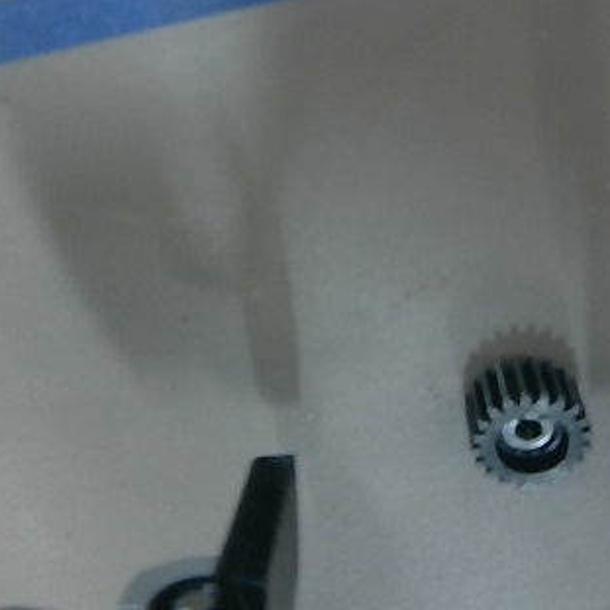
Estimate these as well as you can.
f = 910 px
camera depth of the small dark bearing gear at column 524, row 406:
16.2 centimeters
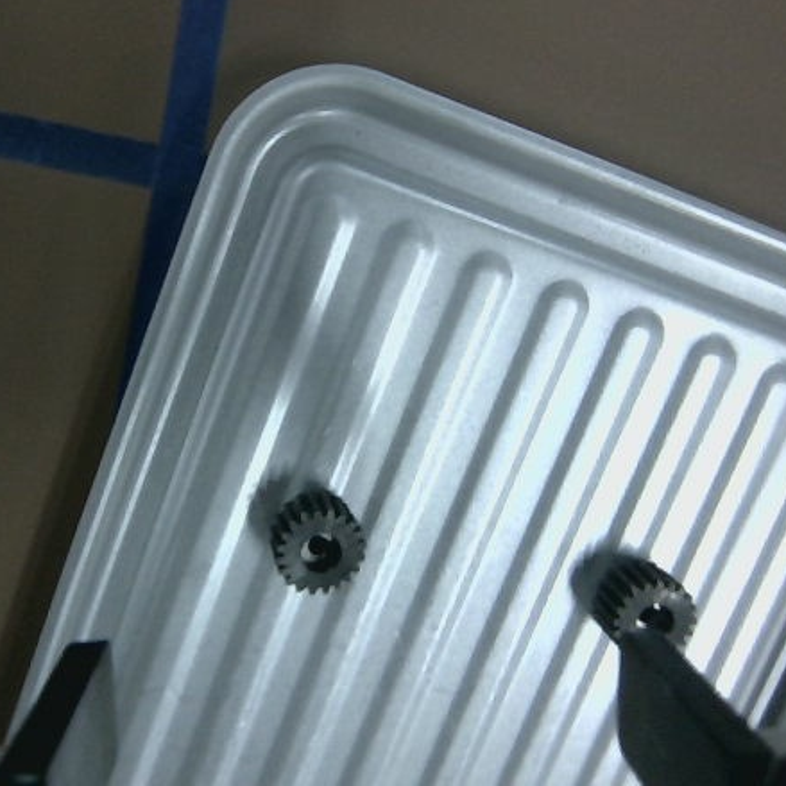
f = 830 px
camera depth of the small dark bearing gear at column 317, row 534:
19.8 centimeters
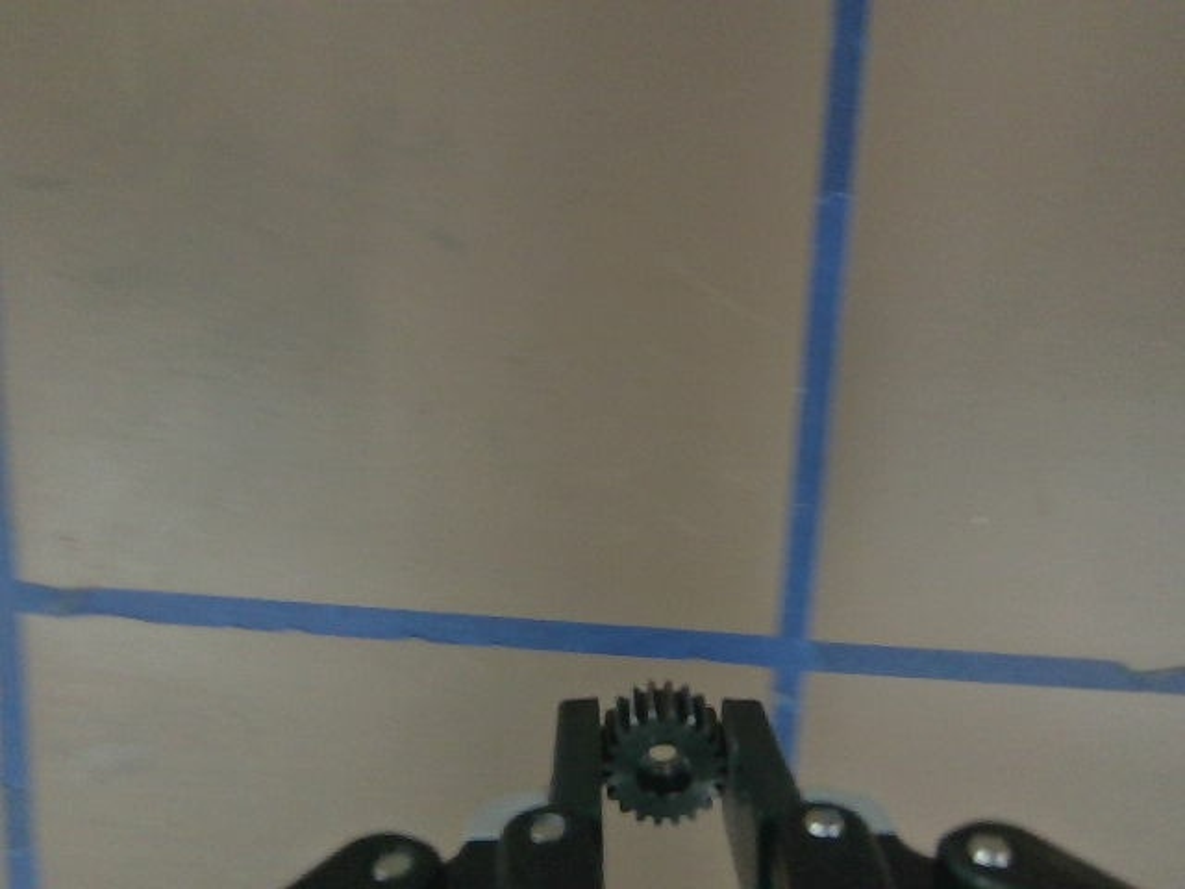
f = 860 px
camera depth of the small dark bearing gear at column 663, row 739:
14.0 centimeters
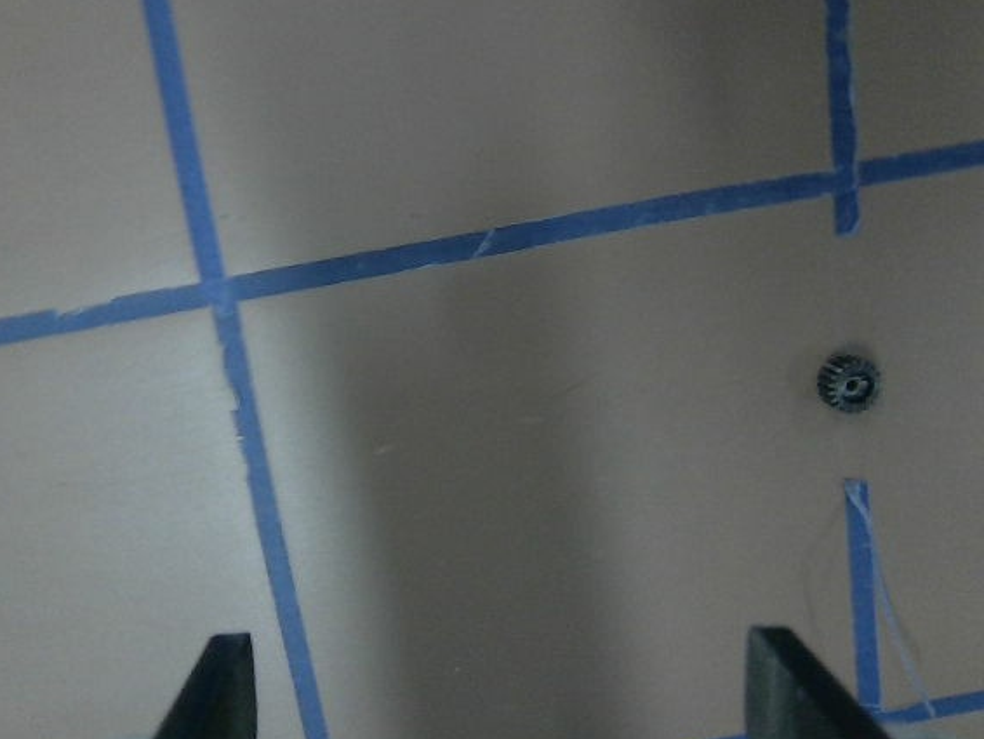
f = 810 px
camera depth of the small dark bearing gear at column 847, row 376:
30.0 centimeters
